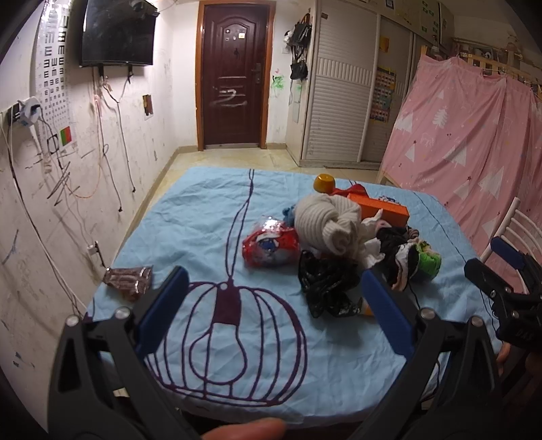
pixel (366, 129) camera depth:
2.10 m.
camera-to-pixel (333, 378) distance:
0.13 m.
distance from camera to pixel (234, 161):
2.30 m.
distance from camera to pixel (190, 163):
2.21 m.
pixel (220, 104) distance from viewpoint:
2.27 m.
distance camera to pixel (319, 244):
0.19 m.
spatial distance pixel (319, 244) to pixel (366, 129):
2.39 m.
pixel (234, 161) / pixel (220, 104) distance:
0.79 m.
